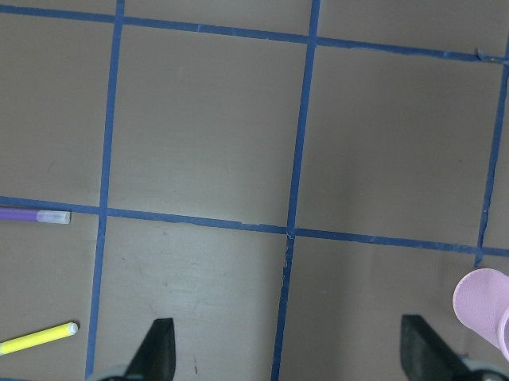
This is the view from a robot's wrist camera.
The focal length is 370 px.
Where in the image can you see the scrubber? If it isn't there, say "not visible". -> not visible
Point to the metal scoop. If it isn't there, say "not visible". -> not visible
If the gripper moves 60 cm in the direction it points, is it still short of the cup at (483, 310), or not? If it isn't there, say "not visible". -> no
